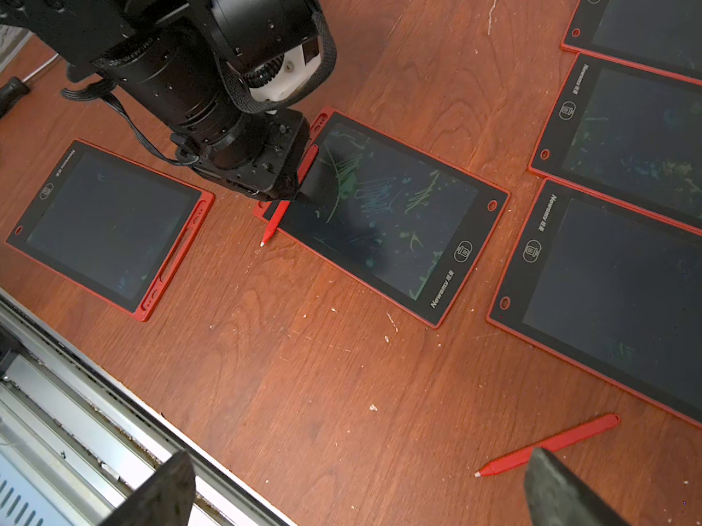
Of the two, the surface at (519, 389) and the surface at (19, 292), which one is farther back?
The surface at (19, 292) is more distant.
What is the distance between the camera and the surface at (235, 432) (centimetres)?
It's about 32.4 cm away.
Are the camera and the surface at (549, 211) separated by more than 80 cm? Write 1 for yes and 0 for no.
0
